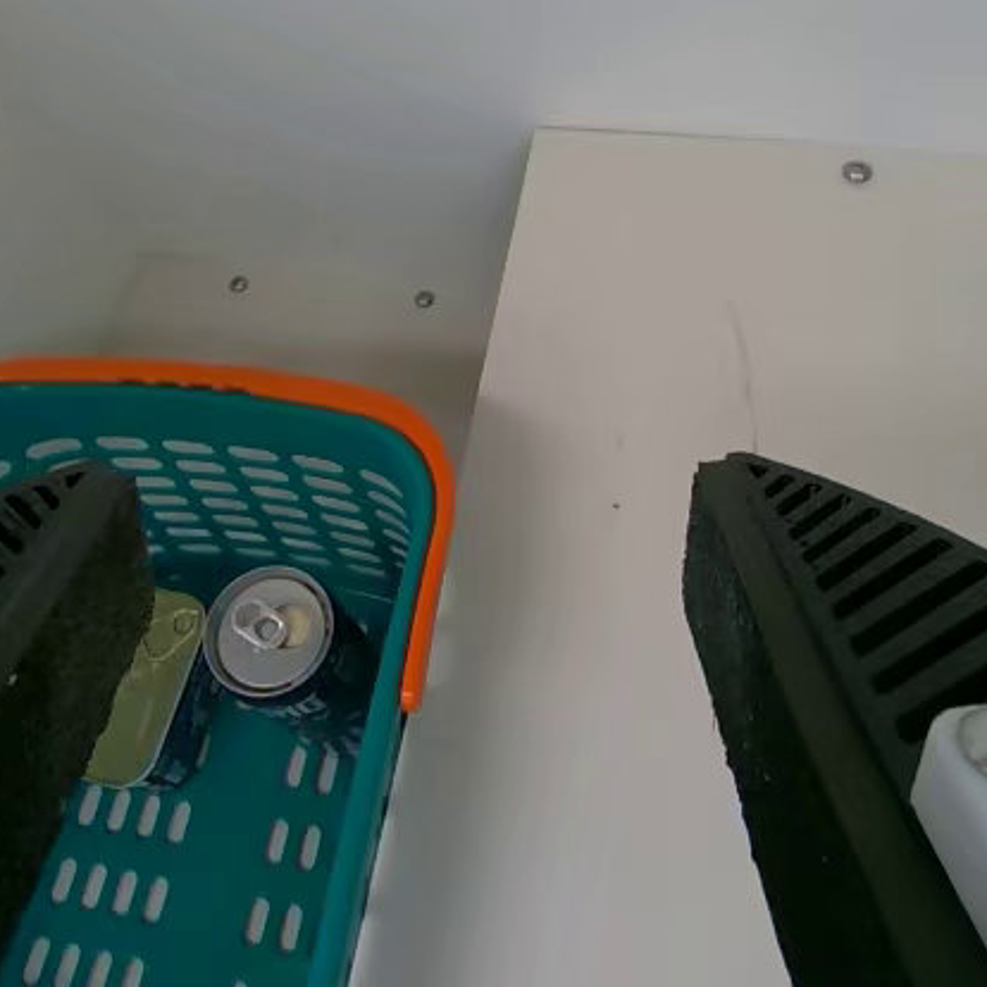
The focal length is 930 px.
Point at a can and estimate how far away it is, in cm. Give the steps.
Pixel: (292, 654)
Opposite edges: (266, 713), (328, 594)
Size in pixels = sqrt((328 - 266)^2 + (713 - 594)^2) = 134 px
True size: about 5.3 cm
Distance from the camera = focal length * true size / size in pixels = 930 * 5.3 / 134 = 36.8 cm
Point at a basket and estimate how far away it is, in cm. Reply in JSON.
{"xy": [227, 880], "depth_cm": 47.7}
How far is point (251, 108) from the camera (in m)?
0.537
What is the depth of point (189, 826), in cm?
49.2
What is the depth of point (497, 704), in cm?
36.9
